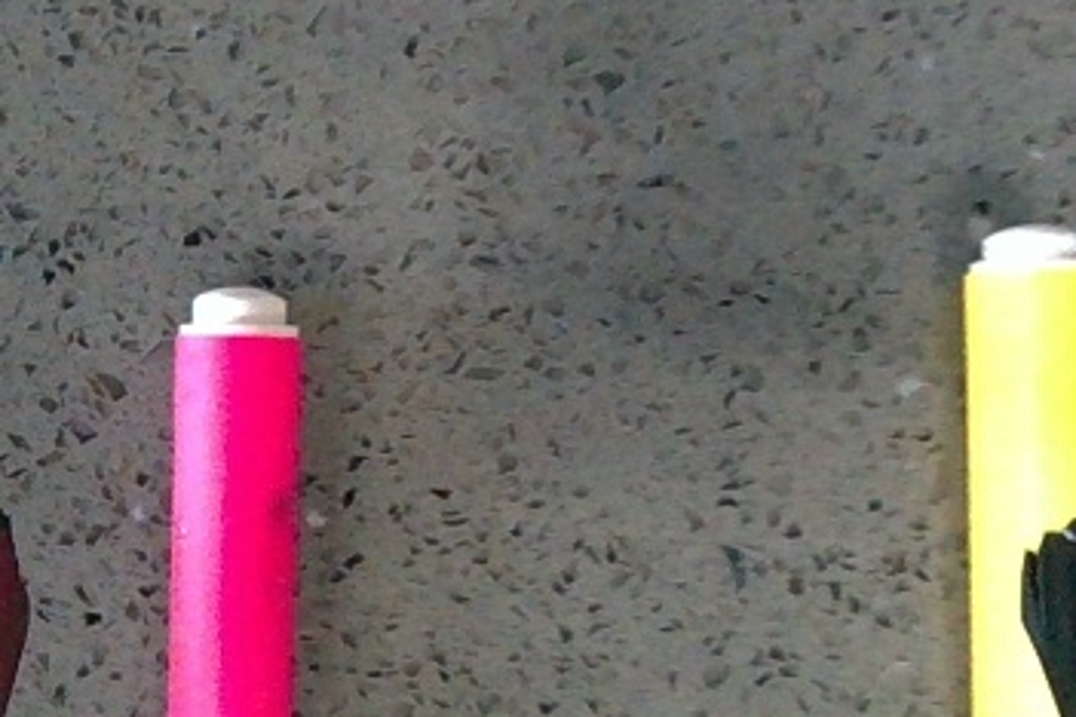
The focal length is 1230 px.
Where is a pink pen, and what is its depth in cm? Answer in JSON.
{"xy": [237, 356], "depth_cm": 14.3}
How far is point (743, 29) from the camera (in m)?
0.159
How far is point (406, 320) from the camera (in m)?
0.156
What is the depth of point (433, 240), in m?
0.157
